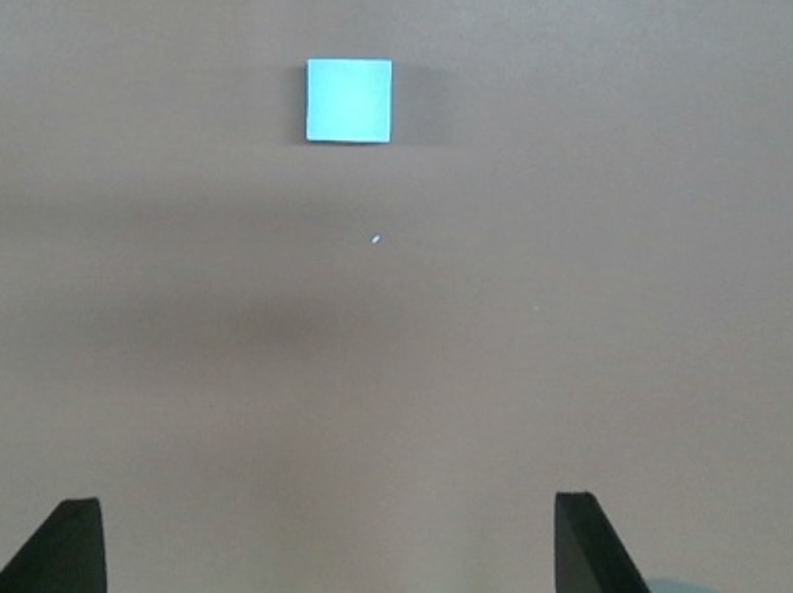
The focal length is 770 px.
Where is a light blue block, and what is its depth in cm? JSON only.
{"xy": [347, 89], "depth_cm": 55.2}
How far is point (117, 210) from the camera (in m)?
0.633
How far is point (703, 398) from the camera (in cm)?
65.3
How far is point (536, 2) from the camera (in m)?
0.593
